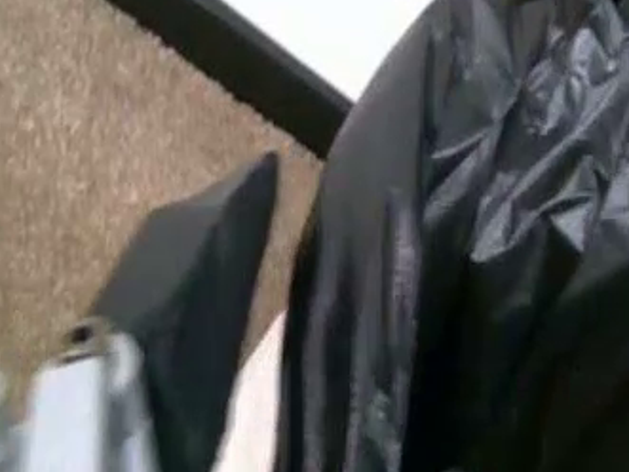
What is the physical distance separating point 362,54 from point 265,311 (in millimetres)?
143

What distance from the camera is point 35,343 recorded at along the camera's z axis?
1.161 feet

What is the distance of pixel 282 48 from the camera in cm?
42.8

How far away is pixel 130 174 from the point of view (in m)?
0.406

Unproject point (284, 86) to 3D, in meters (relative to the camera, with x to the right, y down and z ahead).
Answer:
(-0.020, -0.079, 0.440)

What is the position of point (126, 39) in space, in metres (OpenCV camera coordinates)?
(-0.124, -0.100, 0.433)

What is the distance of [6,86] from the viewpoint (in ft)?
1.283

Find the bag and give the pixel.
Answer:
(544, 284)

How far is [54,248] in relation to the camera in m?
0.374

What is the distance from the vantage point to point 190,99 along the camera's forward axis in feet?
1.445

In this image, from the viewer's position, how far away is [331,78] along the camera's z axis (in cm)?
43.4

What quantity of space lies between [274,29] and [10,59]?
0.159 m

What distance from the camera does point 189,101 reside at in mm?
440
